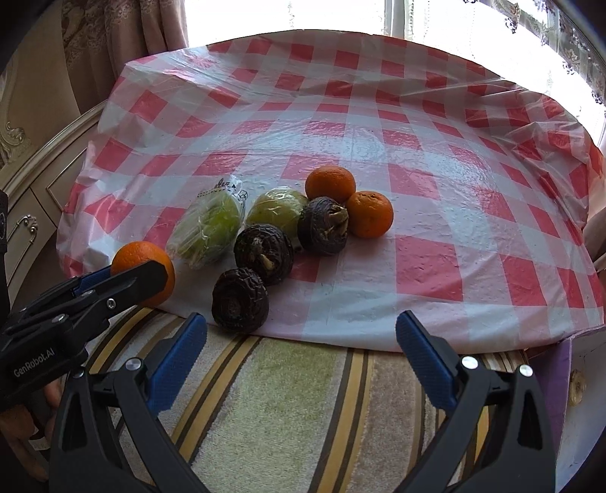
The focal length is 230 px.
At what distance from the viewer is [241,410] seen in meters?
0.09

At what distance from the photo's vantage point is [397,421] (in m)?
0.09

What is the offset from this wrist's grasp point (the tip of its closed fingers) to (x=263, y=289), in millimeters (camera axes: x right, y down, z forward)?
(-23, -14, 1)

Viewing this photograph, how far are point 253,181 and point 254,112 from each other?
9.43 inches

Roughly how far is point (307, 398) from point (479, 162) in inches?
15.10

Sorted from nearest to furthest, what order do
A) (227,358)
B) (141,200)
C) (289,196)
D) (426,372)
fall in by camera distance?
(426,372), (227,358), (289,196), (141,200)

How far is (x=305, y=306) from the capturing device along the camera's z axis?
0.15 meters

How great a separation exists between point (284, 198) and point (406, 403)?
0.513 ft

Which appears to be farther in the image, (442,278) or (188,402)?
(442,278)

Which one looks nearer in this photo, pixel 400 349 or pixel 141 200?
pixel 400 349

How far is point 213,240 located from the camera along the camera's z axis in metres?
0.14

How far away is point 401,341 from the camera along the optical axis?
3.86 inches

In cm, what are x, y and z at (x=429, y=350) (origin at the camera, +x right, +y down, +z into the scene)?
(4.9, 3.8, 7.4)

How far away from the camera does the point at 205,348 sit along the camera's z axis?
0.400ft

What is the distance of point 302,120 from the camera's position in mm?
335

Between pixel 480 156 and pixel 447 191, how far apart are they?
0.17 meters

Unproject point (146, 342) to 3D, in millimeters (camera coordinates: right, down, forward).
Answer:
(-102, 60, 119)

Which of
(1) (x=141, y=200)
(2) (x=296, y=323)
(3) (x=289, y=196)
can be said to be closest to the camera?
(2) (x=296, y=323)

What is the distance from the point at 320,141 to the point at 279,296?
223 millimetres

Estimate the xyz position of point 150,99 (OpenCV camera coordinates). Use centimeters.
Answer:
(-27.5, -27.3, 29.1)

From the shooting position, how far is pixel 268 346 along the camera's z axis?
5.06 inches

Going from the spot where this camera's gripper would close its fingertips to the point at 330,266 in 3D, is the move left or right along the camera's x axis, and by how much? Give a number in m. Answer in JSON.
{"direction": "right", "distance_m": 0.019}

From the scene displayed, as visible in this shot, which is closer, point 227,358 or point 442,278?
point 227,358

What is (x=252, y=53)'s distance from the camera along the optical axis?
1.388 ft

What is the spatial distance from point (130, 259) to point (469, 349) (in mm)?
225

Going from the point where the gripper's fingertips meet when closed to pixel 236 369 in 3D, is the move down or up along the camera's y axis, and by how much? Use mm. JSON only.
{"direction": "down", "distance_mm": 29}

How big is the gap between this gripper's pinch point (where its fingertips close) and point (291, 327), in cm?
1.5
